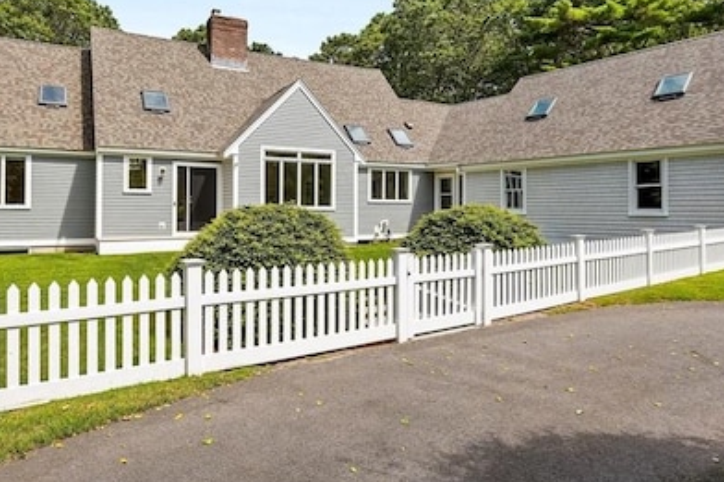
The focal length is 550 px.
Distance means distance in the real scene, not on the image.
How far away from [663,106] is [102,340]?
1674cm

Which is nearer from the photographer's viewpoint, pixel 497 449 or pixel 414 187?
pixel 497 449

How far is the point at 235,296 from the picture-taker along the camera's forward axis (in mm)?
5843

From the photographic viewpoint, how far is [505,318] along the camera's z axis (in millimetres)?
8699

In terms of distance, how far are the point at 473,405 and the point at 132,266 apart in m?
10.5

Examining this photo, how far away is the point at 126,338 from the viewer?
17.2ft

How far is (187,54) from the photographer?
20.1 meters

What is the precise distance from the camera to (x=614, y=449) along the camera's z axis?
439cm

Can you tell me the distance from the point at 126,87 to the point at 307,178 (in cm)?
661

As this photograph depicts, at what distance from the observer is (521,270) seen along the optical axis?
885 cm

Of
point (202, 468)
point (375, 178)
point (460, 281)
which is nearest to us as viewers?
point (202, 468)

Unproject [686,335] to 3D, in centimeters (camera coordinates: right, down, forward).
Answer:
(439, 126, 782)

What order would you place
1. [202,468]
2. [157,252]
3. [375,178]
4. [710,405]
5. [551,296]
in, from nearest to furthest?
[202,468] → [710,405] → [551,296] → [157,252] → [375,178]

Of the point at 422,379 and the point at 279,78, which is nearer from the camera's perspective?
the point at 422,379

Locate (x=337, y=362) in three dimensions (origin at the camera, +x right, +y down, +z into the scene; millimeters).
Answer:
(-301, 1385, 6402)

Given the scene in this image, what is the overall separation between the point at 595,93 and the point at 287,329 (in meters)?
17.0

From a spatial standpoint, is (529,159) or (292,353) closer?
(292,353)

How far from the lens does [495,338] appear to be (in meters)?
7.51

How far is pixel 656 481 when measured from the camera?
3.94 metres

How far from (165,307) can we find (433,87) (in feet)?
120

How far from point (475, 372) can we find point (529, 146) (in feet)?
48.9

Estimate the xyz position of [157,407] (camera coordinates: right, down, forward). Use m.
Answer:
(-1.85, 1.49, 4.97)

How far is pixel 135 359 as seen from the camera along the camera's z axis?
6.04 metres
